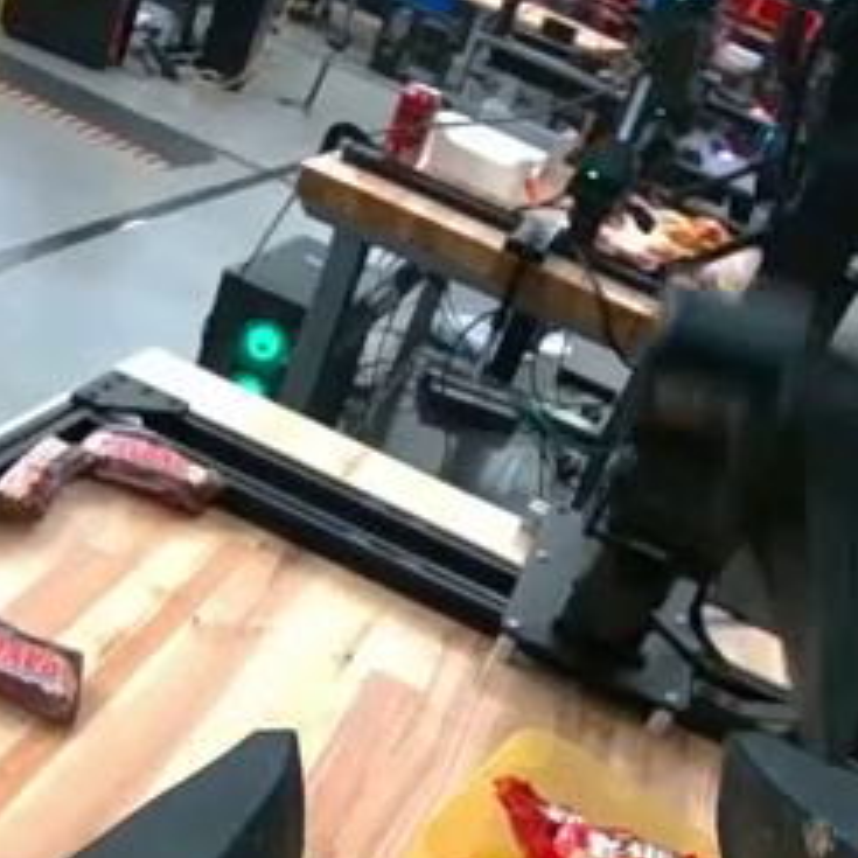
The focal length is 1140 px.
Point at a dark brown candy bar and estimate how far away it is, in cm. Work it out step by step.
Position in the image: (138, 460)
Edge pixels: (87, 442), (219, 490)
Size in the image = sqrt((219 - 87)^2 + (490 - 442)^2) = 140 px
Physical size: about 8.6 cm
Distance = focal length * physical size / size in the image = 1140 * 8.6 / 140 = 70.0 cm
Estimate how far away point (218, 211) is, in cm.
433.8
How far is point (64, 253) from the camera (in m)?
3.426
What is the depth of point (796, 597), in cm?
25.1
